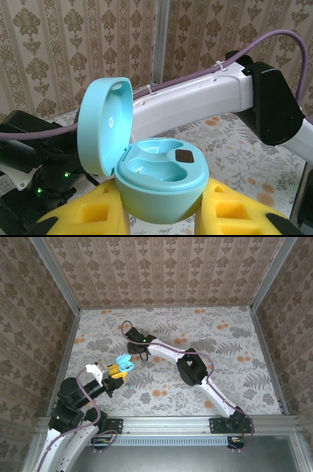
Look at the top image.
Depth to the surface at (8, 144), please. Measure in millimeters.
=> approx. 247 millimeters
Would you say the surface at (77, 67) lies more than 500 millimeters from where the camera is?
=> yes
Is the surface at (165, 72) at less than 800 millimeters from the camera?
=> no
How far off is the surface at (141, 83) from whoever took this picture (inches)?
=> approx. 41.1 inches
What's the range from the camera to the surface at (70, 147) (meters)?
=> approx. 0.250 meters
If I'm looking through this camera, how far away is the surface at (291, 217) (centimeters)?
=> approx. 43.1 centimeters
